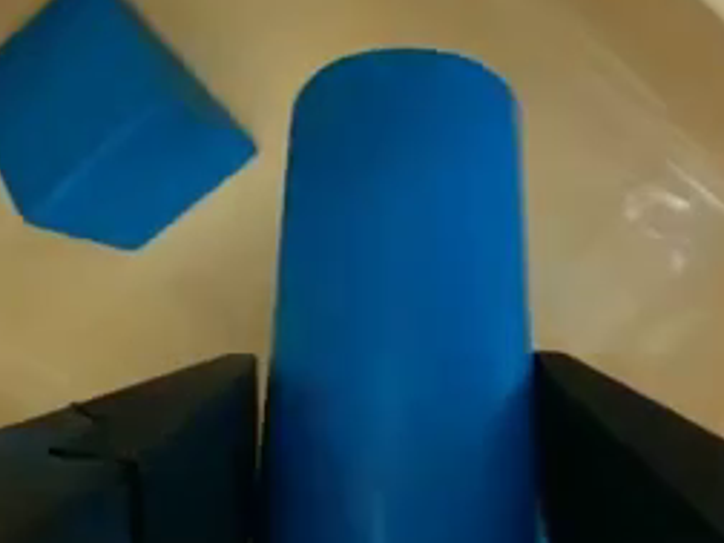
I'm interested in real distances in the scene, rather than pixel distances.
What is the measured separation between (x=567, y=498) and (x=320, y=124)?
49 mm

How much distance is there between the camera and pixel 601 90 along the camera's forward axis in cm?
16.3

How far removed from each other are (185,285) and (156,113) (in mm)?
45

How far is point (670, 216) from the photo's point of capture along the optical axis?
17.8cm

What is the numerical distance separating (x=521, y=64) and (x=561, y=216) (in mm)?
31

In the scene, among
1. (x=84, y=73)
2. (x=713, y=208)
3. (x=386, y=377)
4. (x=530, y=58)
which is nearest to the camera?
(x=386, y=377)

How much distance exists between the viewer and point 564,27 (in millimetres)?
157

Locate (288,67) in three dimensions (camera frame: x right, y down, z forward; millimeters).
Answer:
(-12, -34, 153)

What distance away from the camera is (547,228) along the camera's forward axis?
0.576 ft

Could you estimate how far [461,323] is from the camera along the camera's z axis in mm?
97

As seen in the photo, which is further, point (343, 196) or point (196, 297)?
point (196, 297)

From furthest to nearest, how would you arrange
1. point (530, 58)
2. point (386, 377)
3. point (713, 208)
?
point (713, 208) > point (530, 58) > point (386, 377)

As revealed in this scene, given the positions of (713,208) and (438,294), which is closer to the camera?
(438,294)

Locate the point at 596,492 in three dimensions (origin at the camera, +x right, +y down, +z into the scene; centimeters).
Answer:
(2.1, 2.0, 8.5)

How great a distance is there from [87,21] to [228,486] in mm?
84

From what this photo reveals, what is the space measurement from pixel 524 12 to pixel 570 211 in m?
0.039

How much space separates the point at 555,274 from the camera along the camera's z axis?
0.594 ft

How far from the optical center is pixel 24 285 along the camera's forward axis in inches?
6.51

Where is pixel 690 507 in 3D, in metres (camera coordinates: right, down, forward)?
(0.024, 0.017, 0.070)

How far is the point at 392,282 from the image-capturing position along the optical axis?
98mm

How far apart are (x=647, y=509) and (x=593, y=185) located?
0.343 feet

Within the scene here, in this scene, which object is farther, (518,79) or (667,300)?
(667,300)

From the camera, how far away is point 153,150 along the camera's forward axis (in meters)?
0.138
